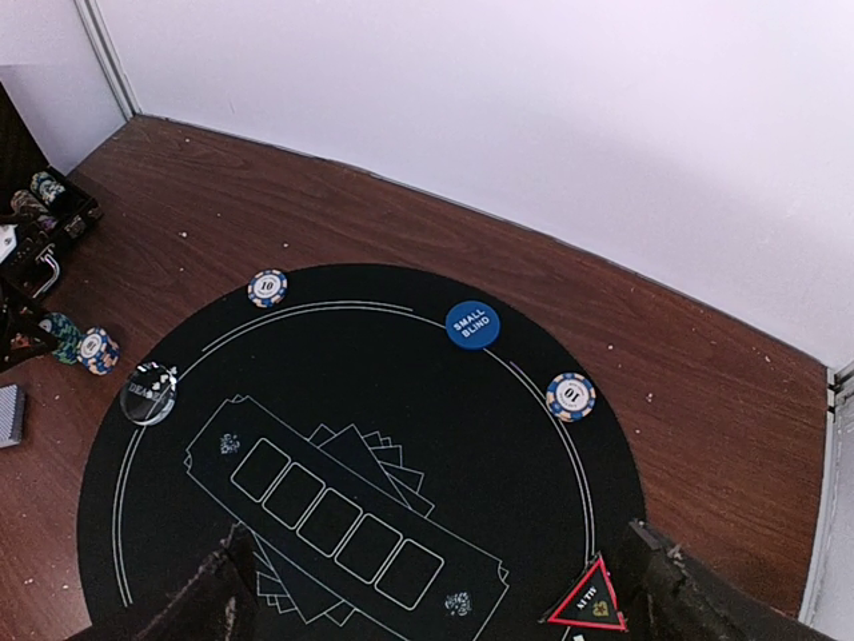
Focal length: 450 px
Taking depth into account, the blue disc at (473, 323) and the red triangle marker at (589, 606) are 10 in apart.
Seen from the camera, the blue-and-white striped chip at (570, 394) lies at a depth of 14 in.
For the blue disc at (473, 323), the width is 2 in.
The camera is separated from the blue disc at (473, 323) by 16 in.
